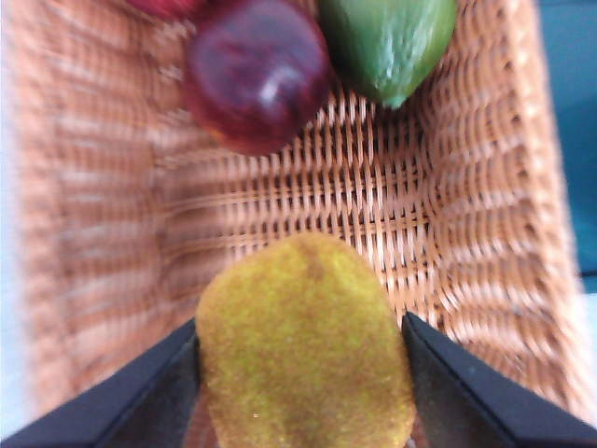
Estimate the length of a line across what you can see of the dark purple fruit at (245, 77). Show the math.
Actual span ≈ 5.8 cm
Endpoints: (184, 77), (330, 77)
Span in pixels = 330 − 184 = 146 px
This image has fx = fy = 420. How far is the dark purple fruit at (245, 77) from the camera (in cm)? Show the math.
Depth = focal length × actual span / span in pixels = 420 × 5.8 / 146 = 16.7 cm
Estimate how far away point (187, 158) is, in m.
0.211
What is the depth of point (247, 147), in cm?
17.9
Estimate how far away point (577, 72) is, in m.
0.228
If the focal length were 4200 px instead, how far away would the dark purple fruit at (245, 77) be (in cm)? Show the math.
Depth = focal length × actual span / span in pixels = 4200 × 5.8 / 146 = 166.8 cm
